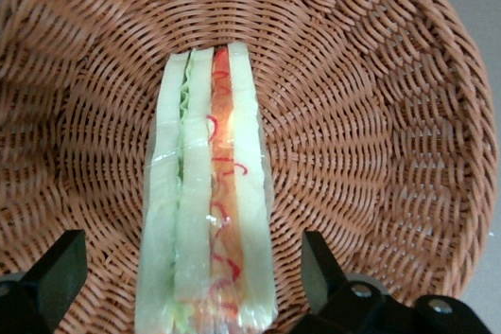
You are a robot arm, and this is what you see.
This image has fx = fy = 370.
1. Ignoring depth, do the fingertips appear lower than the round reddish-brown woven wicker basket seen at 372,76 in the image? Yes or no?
Yes.
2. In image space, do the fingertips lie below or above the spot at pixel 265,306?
Above.
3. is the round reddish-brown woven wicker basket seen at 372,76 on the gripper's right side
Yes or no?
yes
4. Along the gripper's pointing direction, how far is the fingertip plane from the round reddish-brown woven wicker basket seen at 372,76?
88 millimetres.
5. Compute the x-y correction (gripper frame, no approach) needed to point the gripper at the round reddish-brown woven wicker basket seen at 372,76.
110 millimetres right; 66 millimetres up.
